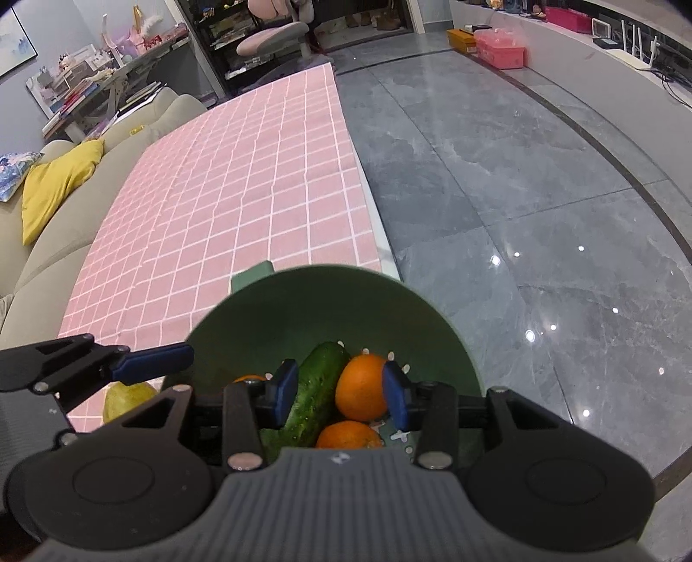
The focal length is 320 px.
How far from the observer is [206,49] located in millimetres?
1867

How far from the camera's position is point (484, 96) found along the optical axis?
116.9 centimetres

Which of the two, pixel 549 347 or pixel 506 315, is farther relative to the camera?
pixel 506 315

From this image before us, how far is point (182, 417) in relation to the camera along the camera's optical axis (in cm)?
7.1

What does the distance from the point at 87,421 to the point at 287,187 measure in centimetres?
41.3

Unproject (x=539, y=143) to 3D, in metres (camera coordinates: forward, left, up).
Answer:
(0.907, -0.701, 0.523)

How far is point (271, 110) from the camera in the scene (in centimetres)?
60.1

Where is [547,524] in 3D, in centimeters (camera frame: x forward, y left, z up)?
(3.2, -3.1, -3.6)

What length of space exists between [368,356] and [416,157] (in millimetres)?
989

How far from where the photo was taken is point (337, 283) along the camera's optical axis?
0.203 metres

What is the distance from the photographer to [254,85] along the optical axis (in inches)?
72.65

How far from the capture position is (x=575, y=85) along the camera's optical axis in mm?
978

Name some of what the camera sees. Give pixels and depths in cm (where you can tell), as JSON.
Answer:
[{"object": "cucumber", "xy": [317, 388], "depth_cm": 20.3}, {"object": "yellow cushion", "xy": [56, 185]}, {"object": "yellow-green fruit", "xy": [127, 400], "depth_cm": 22.3}, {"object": "grey tiled floor", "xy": [518, 207], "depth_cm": 79.2}]

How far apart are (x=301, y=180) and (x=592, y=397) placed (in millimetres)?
677

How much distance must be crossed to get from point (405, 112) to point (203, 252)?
1.198 m

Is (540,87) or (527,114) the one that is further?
(540,87)

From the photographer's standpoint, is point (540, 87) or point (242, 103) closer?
point (242, 103)

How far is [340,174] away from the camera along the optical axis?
1.268 ft
